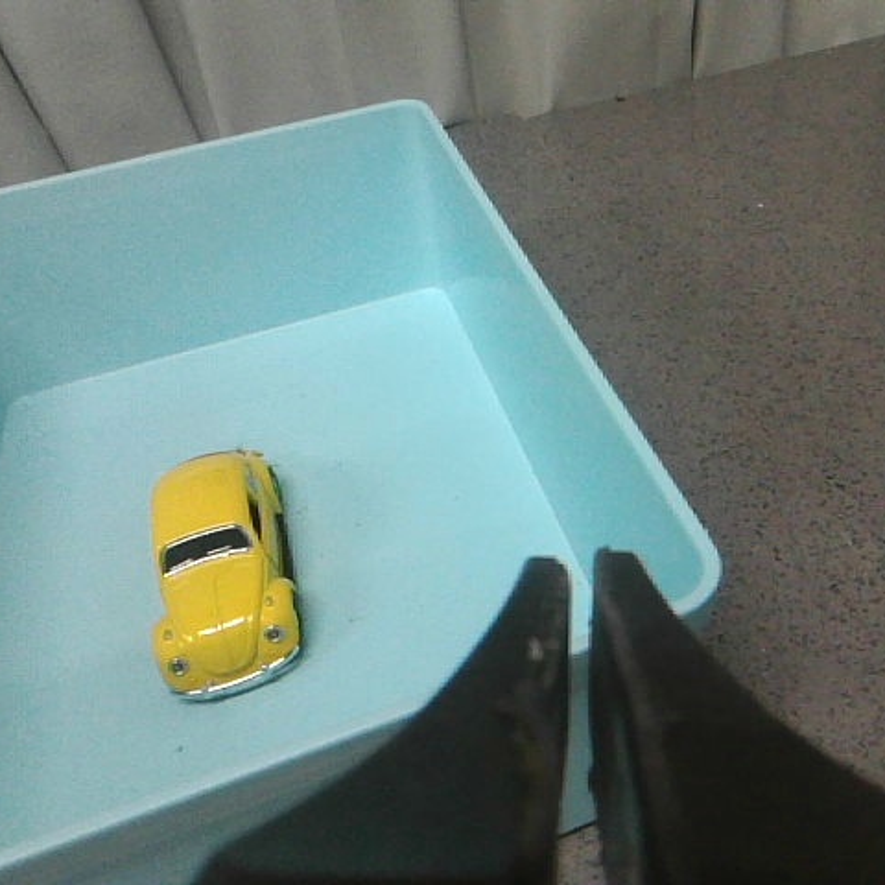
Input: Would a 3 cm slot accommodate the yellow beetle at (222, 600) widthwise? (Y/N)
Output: N
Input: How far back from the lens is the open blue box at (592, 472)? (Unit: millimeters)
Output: 289
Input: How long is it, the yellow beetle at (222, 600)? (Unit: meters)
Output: 0.09
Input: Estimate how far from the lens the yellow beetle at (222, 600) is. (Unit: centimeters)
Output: 31
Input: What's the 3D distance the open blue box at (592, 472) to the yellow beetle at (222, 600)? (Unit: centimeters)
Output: 13
